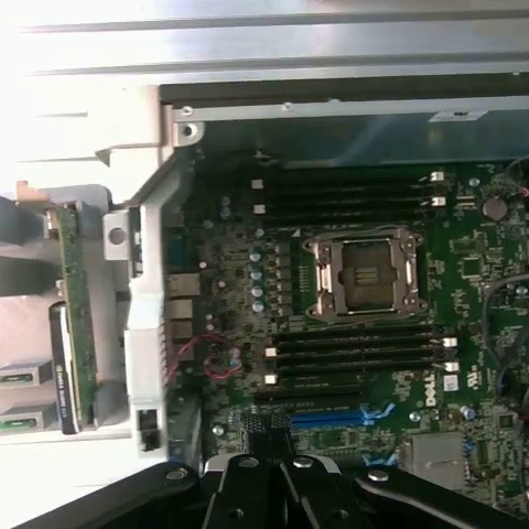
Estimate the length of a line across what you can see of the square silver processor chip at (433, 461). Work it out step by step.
Actual size ≈ 4.9 cm
Endpoints: (403, 461), (464, 461)
Size in the image = 464 - 403 = 61 px
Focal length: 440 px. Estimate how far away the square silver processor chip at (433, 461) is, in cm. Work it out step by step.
Depth = focal length × actual size / size in the image = 440 × 4.9 / 61 = 35.3 cm
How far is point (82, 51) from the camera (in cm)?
38.3
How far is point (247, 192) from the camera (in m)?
0.36
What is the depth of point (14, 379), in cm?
34.5
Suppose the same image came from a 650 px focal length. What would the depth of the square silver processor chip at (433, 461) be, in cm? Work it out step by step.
Depth = focal length × actual size / size in the image = 650 × 4.9 / 61 = 52.2 cm
